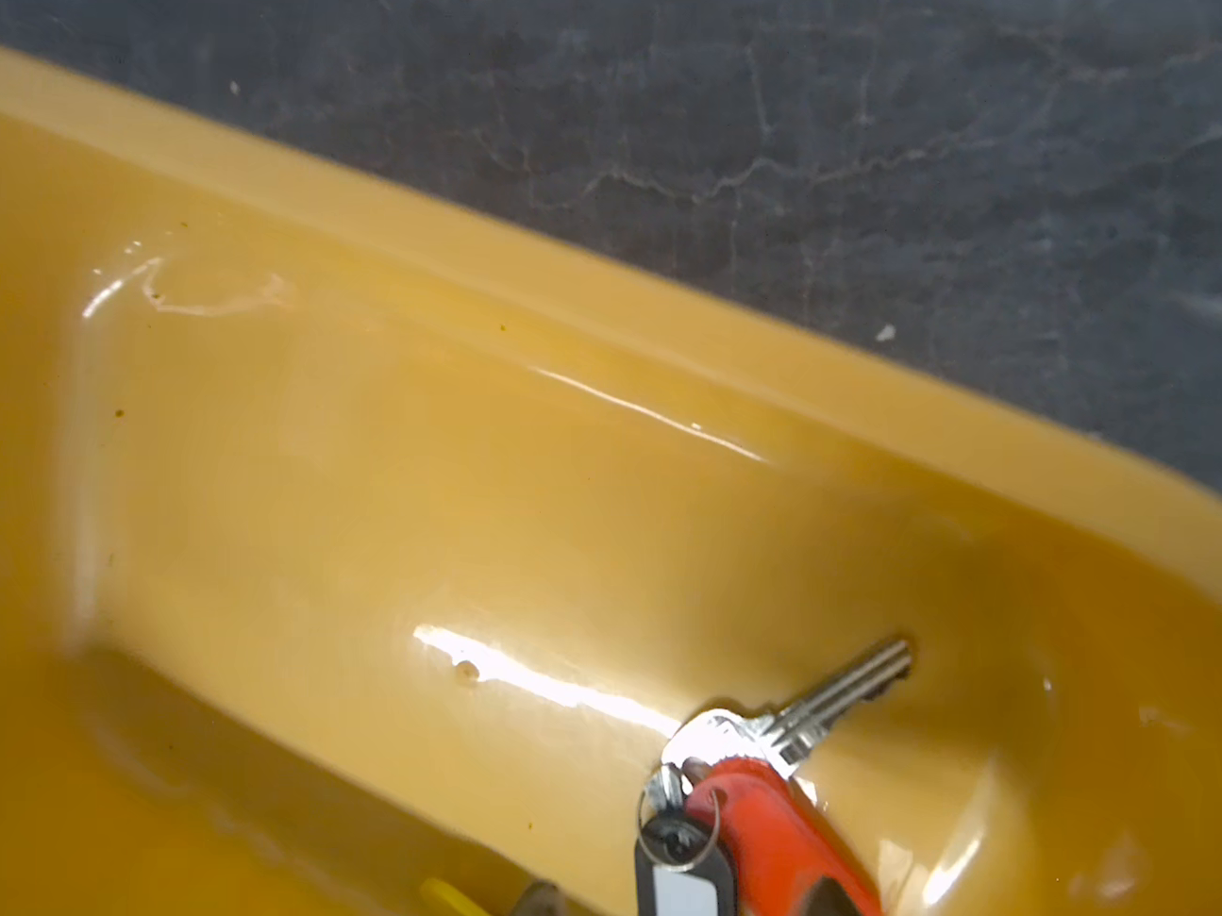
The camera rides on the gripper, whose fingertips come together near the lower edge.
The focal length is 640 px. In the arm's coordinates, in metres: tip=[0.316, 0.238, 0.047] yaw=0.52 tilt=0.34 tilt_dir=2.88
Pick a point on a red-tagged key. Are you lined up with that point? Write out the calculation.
Red-tagged key: at (779, 842)
Spot straight below the gripper: (726, 777)
Error right in the picture ≈ 0.011 m
Error up in the picture ≈ -0.012 m
Picture right, in the arm's axes = (cos(yaw), sin(yaw)) = (cos(0.52), sin(0.52)) = (0.868, 0.497)
Picture up, in the arm's axes = (-sin(yaw), cos(yaw)) = (-0.497, 0.868)
Move = error right × picture right + error up × picture up = 0.011 × (0.868, 0.497) + (-0.012) × (-0.497, 0.868) = (0.016, -0.005) m
New position = tip + move = (0.316, 0.238) + (0.016, -0.005) = (0.332, 0.233) m
Length of the move = √(0.016² + (-0.005)²) = 0.017 m
Lined up (within 0.02 m)? 0.017 < 0.02, so yes
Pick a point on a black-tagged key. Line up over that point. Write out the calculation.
Black-tagged key: at (685, 902)
Spot straight below the gripper: (726, 777)
Error right in the picture ≈ -0.007 m
Error up in the picture ≈ -0.027 m
Picture right, in the arm's axes = (cos(yaw), sin(yaw)) = (cos(0.52), sin(0.52)) = (0.868, 0.497)
Picture up, in the arm's axes = (-sin(yaw), cos(yaw)) = (-0.497, 0.868)
Move = error right × picture right + error up × picture up = -0.007 × (0.868, 0.497) + (-0.027) × (-0.497, 0.868) = (0.007, -0.027) m
New position = tip + move = (0.316, 0.238) + (0.007, -0.027) = (0.323, 0.211) m
Length of the move = √(0.007² + (-0.027)²) = 0.028 m
Lined up before moving (within 0.02 m)? 0.028 ≥ 0.02, so no
